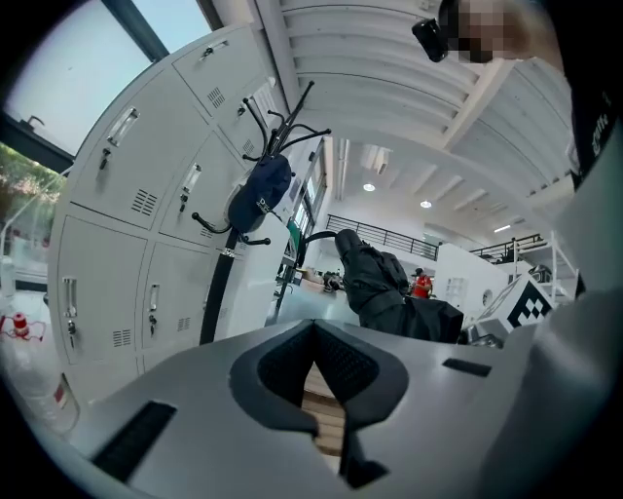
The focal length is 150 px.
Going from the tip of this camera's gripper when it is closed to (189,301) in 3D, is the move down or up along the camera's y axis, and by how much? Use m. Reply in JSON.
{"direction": "down", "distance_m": 0.176}

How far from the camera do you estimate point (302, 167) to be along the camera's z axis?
234.8 cm

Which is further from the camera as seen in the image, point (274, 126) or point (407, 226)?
point (407, 226)

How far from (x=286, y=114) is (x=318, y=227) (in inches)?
186.03

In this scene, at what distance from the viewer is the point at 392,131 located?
4.140 ft

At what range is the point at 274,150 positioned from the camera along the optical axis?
47.1 centimetres

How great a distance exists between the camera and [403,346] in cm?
6.4

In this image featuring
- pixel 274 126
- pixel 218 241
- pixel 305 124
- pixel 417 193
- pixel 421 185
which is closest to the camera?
pixel 218 241

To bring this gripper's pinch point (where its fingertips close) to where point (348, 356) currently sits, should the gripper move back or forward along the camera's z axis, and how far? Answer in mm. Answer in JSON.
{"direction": "back", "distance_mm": 39}

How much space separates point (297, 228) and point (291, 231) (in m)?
0.18

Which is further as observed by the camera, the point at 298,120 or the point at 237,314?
the point at 298,120

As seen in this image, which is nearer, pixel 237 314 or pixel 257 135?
pixel 257 135

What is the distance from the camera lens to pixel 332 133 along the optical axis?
1.51 m

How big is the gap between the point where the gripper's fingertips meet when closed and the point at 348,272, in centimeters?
8.9

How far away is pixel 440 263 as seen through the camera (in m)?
5.59

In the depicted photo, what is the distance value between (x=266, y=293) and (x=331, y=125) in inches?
76.67

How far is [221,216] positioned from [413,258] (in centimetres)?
744.0

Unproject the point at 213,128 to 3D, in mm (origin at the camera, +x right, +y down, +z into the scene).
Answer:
(-367, -456, 395)

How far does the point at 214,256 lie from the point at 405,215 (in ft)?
23.09

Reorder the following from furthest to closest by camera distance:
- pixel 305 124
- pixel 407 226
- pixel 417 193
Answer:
pixel 407 226 → pixel 417 193 → pixel 305 124

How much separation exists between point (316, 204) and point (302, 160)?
10.820 feet

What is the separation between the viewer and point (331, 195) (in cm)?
631.7

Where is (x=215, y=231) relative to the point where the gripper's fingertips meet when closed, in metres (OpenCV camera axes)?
(-0.304, -0.109, 0.295)

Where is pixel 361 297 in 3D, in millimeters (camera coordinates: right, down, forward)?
(60, 58, 167)

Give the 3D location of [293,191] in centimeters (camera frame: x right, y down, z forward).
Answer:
(-30.1, -95.7, 231.8)

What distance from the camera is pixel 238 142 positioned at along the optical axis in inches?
21.35

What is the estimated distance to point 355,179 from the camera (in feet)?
18.53
